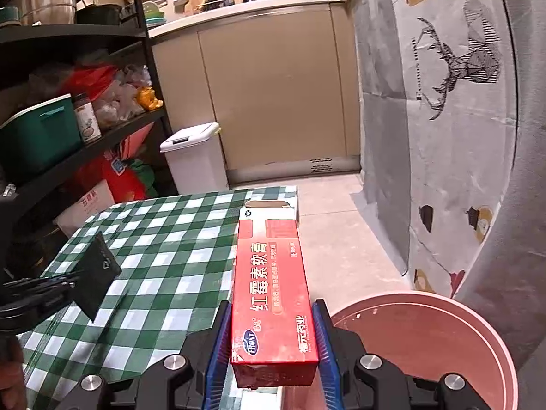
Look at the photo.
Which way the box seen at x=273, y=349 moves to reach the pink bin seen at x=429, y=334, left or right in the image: right.
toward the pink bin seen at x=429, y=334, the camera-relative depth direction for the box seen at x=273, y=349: farther
